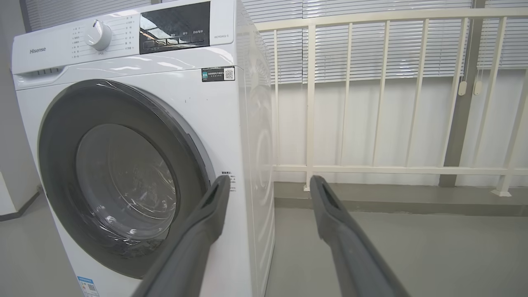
To fit around the knob, the fingers should spread 5 cm.
Looking through the camera, the white railing is about 124 cm away.
The image puts the knob at a depth of 39 cm.
